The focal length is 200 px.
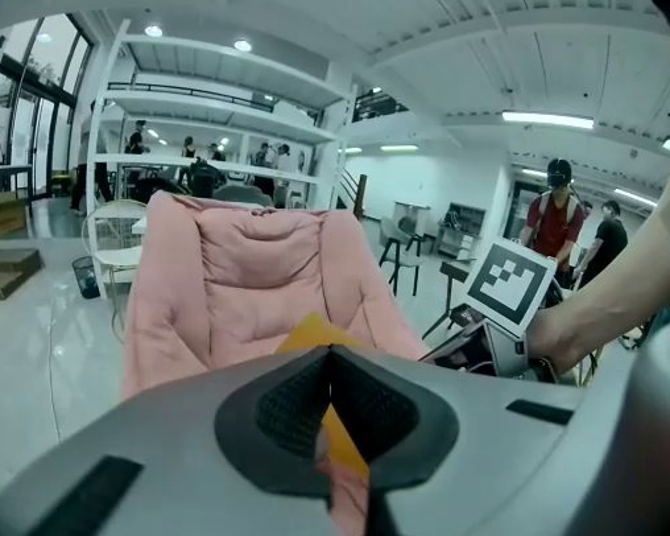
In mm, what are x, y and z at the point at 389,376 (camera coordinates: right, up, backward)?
(22, -44, -76)

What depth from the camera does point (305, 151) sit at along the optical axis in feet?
6.646

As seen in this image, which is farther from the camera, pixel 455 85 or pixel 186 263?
pixel 455 85

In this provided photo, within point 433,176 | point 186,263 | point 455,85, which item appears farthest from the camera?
point 433,176

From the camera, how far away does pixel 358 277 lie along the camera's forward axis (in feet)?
1.964

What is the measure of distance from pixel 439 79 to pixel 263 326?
363.0 centimetres

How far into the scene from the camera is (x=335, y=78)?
5.912 ft

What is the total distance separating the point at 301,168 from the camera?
2080mm

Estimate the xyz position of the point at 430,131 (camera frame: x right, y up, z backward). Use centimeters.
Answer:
(229.0, 315.9, -379.5)

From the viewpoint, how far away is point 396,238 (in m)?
1.875

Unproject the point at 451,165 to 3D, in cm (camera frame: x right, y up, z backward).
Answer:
(278.3, 235.0, -395.0)

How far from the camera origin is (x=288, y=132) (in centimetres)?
161.4

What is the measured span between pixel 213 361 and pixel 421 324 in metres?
1.747

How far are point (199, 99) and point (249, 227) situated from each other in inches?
49.93

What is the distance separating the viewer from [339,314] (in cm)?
60.9

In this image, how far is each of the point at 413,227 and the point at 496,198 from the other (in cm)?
206.2

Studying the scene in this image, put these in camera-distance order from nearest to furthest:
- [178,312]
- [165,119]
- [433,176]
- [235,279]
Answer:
[178,312]
[235,279]
[165,119]
[433,176]

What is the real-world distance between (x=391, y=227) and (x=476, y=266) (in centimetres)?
196.3

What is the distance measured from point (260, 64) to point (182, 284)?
169.4cm

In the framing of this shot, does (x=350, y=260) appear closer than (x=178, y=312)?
No

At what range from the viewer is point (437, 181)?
425.4 cm

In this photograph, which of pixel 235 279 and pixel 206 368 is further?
pixel 235 279

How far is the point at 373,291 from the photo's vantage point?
23.06 inches
